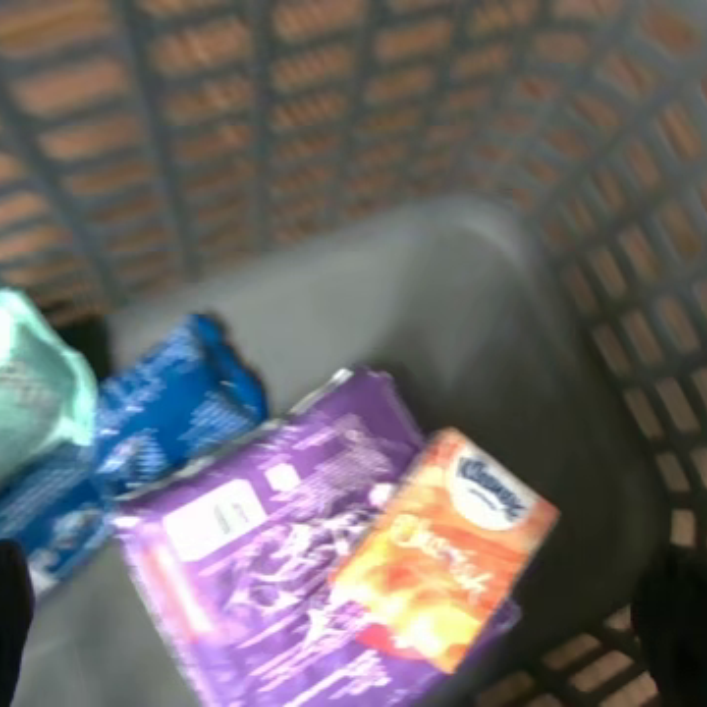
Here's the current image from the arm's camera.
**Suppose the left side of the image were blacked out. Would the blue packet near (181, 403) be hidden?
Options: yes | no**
yes

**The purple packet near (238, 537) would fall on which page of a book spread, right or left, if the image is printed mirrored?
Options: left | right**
right

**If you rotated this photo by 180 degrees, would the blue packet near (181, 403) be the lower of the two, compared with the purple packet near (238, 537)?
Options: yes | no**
yes

